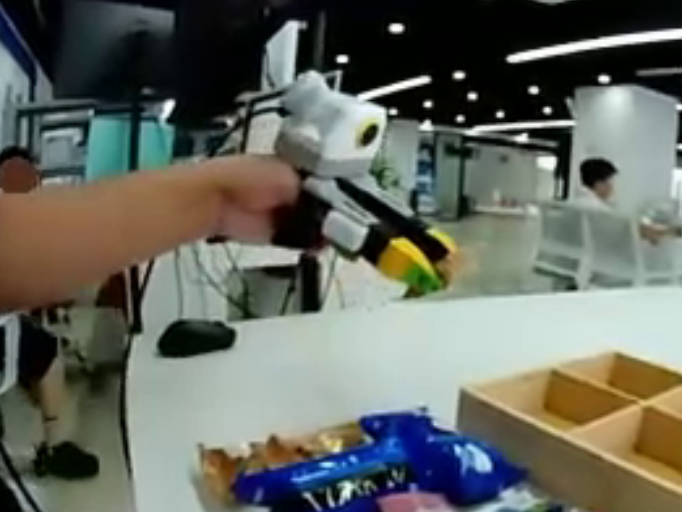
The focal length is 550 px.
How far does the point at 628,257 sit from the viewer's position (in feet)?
8.808

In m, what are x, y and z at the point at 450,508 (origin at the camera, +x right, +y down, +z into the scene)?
(0.058, 0.140, 0.278)

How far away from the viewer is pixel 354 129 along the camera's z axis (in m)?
0.429

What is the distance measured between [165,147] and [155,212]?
4.964ft

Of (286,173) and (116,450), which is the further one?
(116,450)

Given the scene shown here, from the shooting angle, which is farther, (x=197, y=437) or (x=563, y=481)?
(x=197, y=437)

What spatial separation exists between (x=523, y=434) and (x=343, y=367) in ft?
0.906

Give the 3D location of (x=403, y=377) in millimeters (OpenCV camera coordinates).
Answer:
(63, 123, 546)

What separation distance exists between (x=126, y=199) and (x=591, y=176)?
10.978 feet

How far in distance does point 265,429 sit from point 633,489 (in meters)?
0.288

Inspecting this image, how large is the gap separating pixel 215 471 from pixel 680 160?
5.831 m

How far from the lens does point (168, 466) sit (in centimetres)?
37.2

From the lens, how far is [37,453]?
6.307 feet

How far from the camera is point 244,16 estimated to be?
1.006 meters

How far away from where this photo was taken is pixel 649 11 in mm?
3859

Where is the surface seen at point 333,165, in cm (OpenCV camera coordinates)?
(-0.8, -7.1, 43.4)

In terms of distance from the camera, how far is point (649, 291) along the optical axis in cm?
108.7

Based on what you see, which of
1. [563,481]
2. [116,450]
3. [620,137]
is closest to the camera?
[563,481]

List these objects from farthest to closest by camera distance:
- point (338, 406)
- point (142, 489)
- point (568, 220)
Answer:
point (568, 220) → point (338, 406) → point (142, 489)

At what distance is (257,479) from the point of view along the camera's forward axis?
287mm

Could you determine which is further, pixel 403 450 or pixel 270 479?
pixel 403 450

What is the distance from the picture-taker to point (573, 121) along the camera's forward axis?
508.7cm

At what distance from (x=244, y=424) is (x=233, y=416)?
0.019 m
